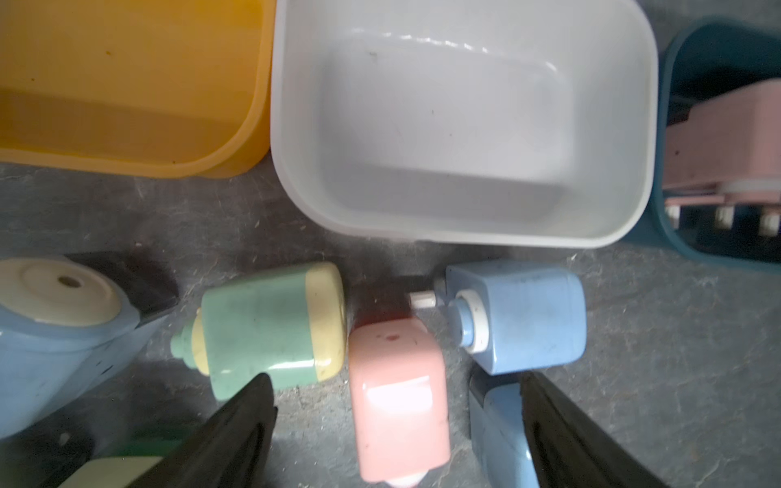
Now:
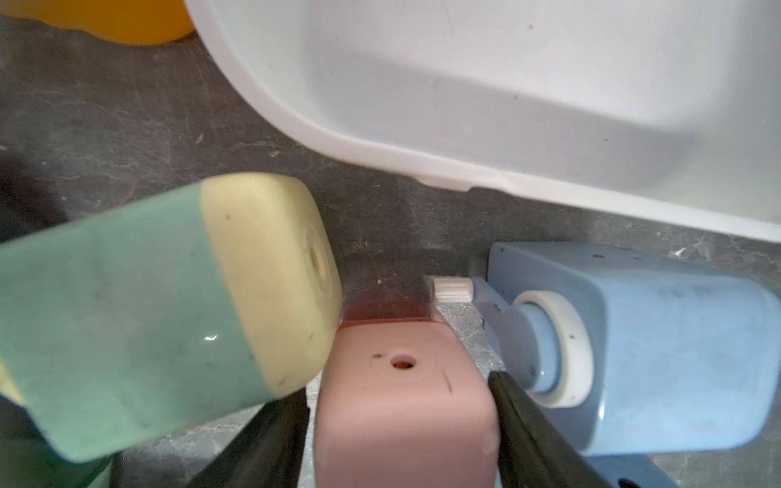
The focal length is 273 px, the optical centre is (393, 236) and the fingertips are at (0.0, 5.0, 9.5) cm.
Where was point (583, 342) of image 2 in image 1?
[482, 312]
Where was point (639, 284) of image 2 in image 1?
[504, 277]
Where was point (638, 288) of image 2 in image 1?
[503, 280]
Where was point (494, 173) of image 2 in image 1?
[426, 232]
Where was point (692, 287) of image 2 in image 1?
[531, 276]
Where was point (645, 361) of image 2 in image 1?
[511, 317]
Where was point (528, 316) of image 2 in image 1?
[457, 304]
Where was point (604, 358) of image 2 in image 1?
[490, 318]
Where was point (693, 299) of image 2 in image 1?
[531, 283]
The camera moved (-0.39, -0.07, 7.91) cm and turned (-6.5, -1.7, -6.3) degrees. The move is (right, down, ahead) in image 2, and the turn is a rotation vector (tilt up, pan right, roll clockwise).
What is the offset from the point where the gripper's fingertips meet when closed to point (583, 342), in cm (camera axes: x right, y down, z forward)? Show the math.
In image 1: (482, 312)
Lens distortion: small
Corrected for the turn = (482, 312) rotated by (6.5, 1.7, 6.3) degrees = (481, 290)
Shift in x = 481 - 583 = -102 px
Pixels from centre = 481 - 393 = 88 px
Depth = (focal length * move right - pixels from centre * move ahead) / shift = (273 * (-0.39) - 88 * 7.91) / (-102) = (-106.47 - 696.08) / (-102) = -802.55 / (-102) = 7.9 cm
Right of the camera: about 5.5 cm
Down from the camera: about 2.9 cm
Offset = (right, down, depth) - fingertips = (5.5, 2.9, 7.9) - (0.0, 5.0, 9.5) = (5.5, -2.1, -1.6) cm
Between the fingers? no
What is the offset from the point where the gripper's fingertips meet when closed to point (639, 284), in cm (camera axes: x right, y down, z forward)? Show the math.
In image 1: (504, 277)
Lens distortion: small
Corrected for the turn = (504, 277) rotated by (6.5, 1.7, 6.3) degrees = (509, 258)
Shift in x = 509 - 639 = -130 px
Pixels from centre = 509 - 393 = 116 px
Depth = (focal length * move right - pixels from centre * move ahead) / shift = (273 * (-0.39) - 116 * 7.91) / (-130) = (-106.47 - 917.56) / (-130) = -1024.03 / (-130) = 7.9 cm
Right of the camera = (x - centre x) * depth / focal length = (639 - 393) * 7.9 / 273 = 7.1 cm
Down from the camera = (y - centre y) * depth / focal length = (284 - 236) * 7.9 / 273 = 1.4 cm
Offset = (right, down, depth) - fingertips = (7.1, 1.4, 7.9) - (0.0, 5.0, 9.5) = (7.1, -3.6, -1.6) cm
Between the fingers? no
